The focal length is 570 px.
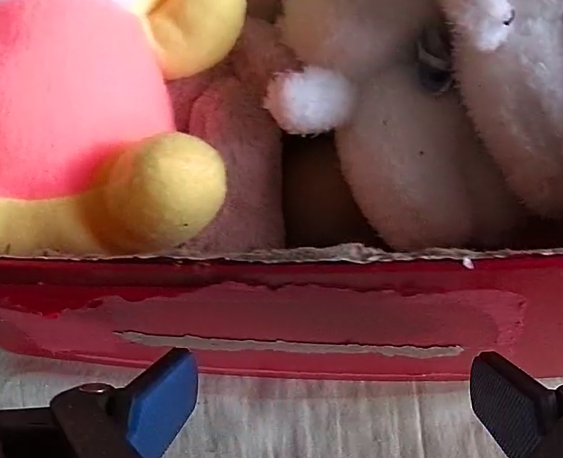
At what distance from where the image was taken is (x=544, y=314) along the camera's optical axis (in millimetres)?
148

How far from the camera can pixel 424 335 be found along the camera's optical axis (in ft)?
0.56

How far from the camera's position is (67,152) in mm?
165

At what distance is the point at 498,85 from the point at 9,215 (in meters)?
0.15

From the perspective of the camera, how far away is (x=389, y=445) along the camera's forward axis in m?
0.23

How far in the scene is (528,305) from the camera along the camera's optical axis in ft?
0.47

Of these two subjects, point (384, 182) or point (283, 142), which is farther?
point (283, 142)

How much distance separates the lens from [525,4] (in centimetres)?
15.3

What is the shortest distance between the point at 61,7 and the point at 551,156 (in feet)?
0.52

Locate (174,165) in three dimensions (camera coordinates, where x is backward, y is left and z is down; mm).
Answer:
(-152, 29, -17)

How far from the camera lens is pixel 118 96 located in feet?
0.57

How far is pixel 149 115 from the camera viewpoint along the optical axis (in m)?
0.18

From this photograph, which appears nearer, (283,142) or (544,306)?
(544,306)

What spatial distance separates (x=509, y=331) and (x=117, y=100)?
0.14 metres

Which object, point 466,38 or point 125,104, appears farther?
point 125,104

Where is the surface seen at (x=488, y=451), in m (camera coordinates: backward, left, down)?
(-0.217, -0.085, 0.094)

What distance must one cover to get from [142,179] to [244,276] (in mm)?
41

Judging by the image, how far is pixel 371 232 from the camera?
19.3 cm

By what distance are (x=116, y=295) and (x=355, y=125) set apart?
9.4cm

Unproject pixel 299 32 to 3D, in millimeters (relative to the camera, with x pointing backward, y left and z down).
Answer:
(-203, -6, -72)

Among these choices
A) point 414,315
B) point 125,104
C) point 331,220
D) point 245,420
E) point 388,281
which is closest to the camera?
point 388,281

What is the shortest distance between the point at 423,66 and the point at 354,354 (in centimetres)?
10.4

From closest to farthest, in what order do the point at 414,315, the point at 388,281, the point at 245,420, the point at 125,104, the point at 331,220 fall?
the point at 388,281 < the point at 414,315 < the point at 125,104 < the point at 331,220 < the point at 245,420
